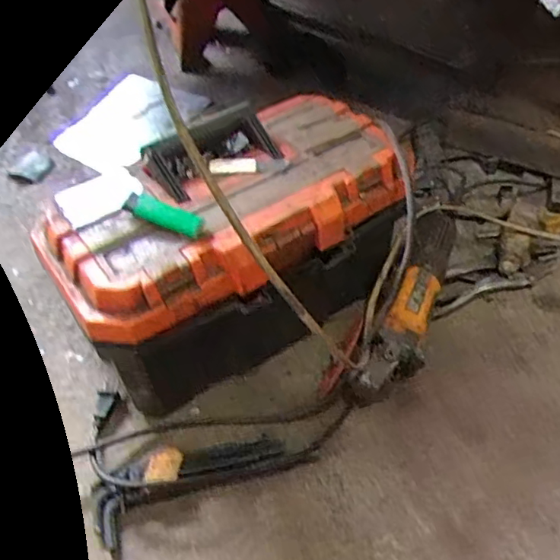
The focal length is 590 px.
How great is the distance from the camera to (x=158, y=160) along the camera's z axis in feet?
1.977

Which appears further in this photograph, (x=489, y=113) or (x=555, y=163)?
(x=489, y=113)

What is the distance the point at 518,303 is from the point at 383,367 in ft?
0.790

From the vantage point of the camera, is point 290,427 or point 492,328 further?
point 492,328

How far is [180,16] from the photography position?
140.6 centimetres

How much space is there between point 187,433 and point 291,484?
0.126 m

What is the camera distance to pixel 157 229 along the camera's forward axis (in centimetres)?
55.0

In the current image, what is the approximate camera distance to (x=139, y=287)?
50.9 centimetres

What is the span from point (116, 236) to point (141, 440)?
230 millimetres

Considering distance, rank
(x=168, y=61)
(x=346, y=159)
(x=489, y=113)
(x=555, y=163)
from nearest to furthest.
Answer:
(x=346, y=159) < (x=555, y=163) < (x=489, y=113) < (x=168, y=61)

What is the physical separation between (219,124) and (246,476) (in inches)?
14.87

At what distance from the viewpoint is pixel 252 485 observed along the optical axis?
1.949 ft

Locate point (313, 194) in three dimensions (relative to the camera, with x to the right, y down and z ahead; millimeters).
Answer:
(33, -84, 579)

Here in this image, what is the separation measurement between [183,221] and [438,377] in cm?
34.6

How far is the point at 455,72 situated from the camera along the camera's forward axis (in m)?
1.278

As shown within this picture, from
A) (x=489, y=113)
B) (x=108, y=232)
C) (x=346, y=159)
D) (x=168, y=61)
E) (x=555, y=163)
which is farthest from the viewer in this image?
(x=168, y=61)

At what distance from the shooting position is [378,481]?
598 mm

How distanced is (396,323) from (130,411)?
1.026 feet

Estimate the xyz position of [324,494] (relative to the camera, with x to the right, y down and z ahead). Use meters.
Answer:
(0.045, 0.216, 0.590)

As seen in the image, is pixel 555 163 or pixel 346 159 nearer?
pixel 346 159

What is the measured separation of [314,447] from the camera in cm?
62.1

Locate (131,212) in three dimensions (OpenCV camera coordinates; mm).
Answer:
(-141, -64, 557)

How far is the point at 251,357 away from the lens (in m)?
0.708
